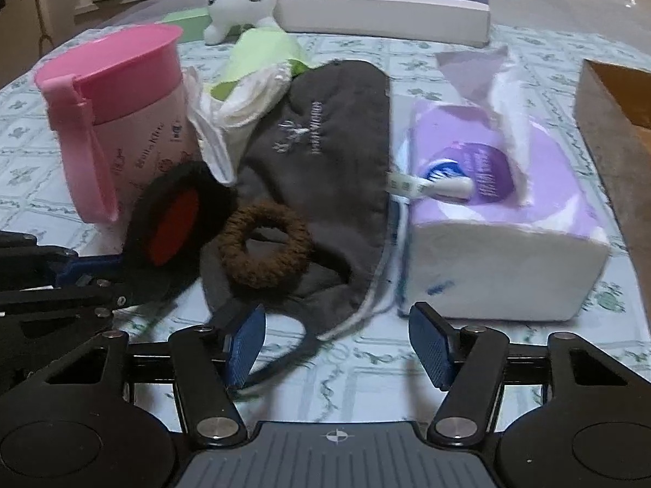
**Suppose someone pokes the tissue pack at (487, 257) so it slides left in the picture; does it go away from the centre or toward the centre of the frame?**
Toward the centre.

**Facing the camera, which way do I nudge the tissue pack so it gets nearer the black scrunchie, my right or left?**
Right.

